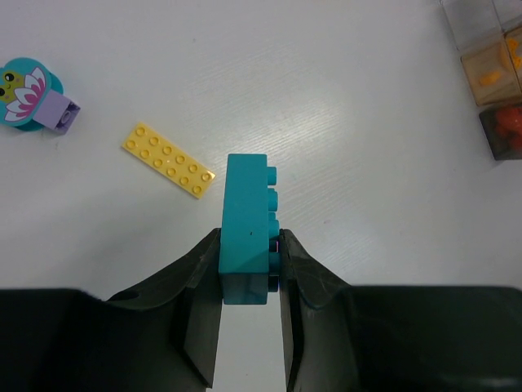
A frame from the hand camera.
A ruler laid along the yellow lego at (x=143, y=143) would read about 4 inches.
